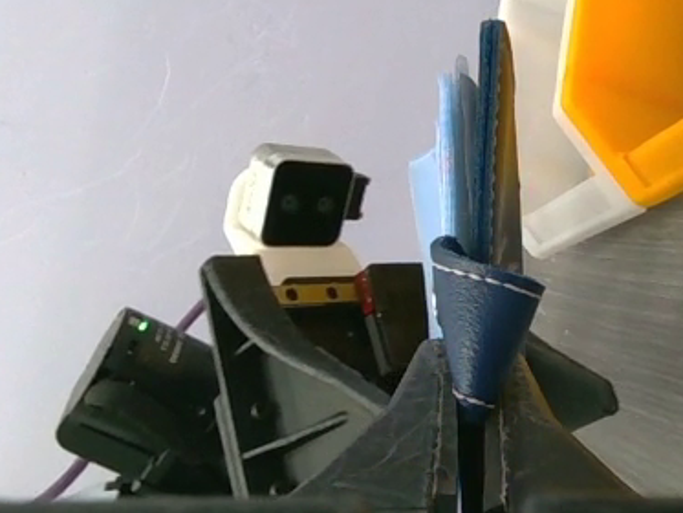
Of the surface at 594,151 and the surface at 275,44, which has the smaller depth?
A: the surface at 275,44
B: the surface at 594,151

B

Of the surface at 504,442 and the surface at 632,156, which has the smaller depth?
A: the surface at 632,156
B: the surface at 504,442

B

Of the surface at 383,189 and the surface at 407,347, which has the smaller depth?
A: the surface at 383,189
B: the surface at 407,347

B

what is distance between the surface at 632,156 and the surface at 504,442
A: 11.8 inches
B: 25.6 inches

A

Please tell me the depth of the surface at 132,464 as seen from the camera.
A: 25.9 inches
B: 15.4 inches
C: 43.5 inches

B

